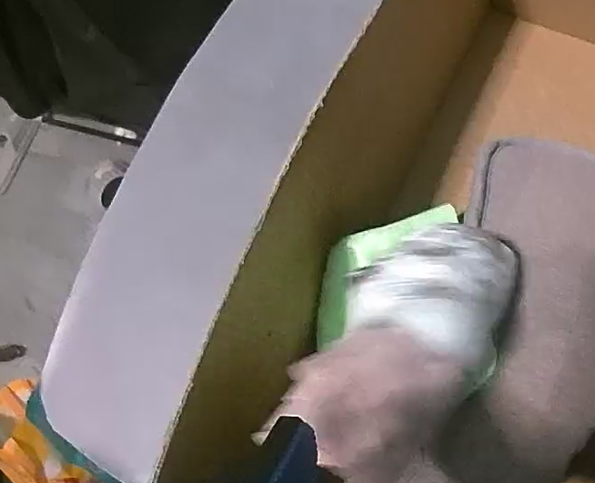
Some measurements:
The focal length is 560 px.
Operator: Which of the spot at (235,33) and the spot at (241,223) is the camera farther from?
Robot: the spot at (235,33)
Operator: Distance of the spot at (58,158) from the lens in centimeters?
Robot: around 144.7 cm
Operator: Please determine whether the spot at (574,321) is closer to the camera than the spot at (323,312). (Y/N)
Robot: Y
